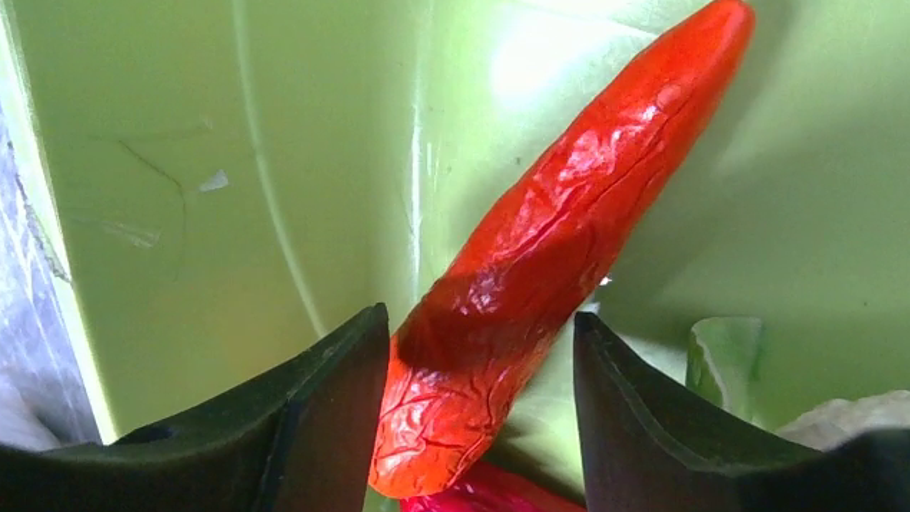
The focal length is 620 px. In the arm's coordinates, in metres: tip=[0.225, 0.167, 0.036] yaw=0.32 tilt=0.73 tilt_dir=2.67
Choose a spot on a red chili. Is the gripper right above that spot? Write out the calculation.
Red chili: pixel (480, 329)
Spot straight below the gripper: (478, 319)
Error right in the picture ~ 0.011 m
Error up in the picture ~ 0.007 m
Picture right, in the arm's axes = (cos(yaw), sin(yaw)) = (cos(0.32), sin(0.32)) = (0.949, 0.315)
Picture up, in the arm's axes = (-sin(yaw), cos(yaw)) = (-0.315, 0.949)
Move = error right * picture right + error up * picture up = 0.011 * (0.949, 0.315) + 0.007 * (-0.315, 0.949) = (0.008, 0.010) m
Goal = tip + move = (0.225, 0.167) + (0.008, 0.010) = (0.233, 0.177) m
Distance to move = sqrt(0.008**2 + 0.010**2) = 0.013 m
Lined up (within 0.02 m)? 0.013 < 0.02, so yes
